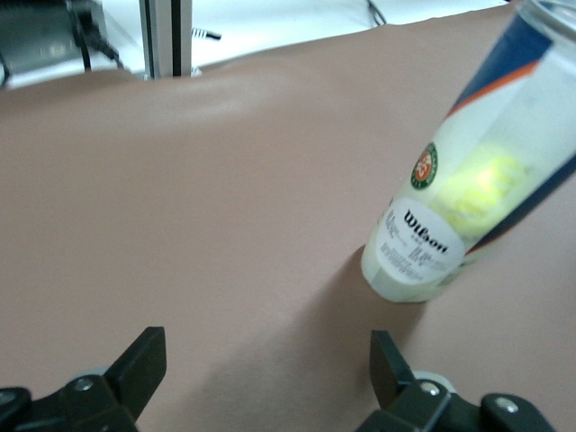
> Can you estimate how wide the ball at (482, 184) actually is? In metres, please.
0.052 metres
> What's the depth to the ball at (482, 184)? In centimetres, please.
18.8 centimetres
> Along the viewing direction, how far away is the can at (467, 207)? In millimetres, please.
200 millimetres
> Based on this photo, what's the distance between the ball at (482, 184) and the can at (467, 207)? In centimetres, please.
1.7 centimetres
